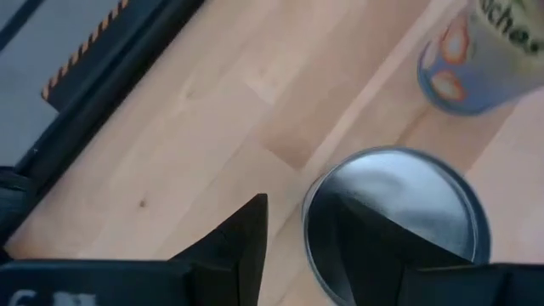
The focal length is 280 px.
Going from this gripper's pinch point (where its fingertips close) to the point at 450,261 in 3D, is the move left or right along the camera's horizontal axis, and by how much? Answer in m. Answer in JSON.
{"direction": "right", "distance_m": 0.027}

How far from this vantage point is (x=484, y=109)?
182mm

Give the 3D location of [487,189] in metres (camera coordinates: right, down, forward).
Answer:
(0.150, 0.023, 0.192)

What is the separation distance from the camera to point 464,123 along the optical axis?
0.198 m

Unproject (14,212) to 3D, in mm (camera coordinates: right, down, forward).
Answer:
(-198, 43, 207)

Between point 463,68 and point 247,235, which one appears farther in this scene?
point 463,68

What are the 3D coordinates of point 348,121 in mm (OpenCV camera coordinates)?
(56, -25, 205)

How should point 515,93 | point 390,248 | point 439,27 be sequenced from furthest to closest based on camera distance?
point 439,27
point 515,93
point 390,248

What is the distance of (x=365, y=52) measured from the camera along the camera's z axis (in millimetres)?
210

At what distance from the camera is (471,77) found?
0.157 m

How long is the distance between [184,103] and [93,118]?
7.3cm

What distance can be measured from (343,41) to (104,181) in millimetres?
217

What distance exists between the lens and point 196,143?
214 millimetres

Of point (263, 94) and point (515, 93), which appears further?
point (263, 94)

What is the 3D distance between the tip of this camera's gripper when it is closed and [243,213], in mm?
32

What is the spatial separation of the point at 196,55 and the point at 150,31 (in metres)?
0.039

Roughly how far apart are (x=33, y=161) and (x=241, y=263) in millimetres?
234

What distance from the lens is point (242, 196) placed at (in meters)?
0.206

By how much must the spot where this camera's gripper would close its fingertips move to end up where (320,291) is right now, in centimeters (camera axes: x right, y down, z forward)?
(2.3, 7.8, 8.5)

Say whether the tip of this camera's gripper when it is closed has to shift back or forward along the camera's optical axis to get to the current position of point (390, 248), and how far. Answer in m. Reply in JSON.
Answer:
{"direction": "back", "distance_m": 0.045}

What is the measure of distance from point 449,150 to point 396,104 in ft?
0.164

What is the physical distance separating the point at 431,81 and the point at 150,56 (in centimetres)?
21.4

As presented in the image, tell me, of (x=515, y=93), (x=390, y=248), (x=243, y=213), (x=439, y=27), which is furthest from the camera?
(x=439, y=27)

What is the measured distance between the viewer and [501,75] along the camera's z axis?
0.140 meters

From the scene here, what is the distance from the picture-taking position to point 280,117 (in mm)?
210

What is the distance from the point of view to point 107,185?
0.216 meters

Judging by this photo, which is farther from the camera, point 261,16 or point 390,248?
point 261,16
